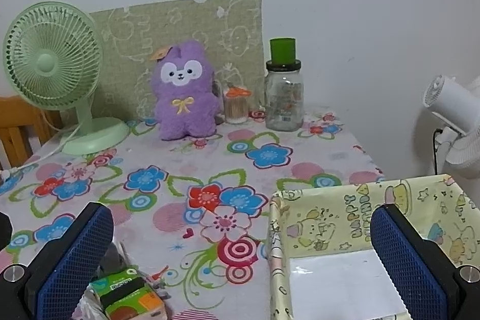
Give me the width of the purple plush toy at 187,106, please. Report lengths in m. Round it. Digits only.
0.13
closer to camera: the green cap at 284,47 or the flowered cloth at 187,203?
flowered cloth
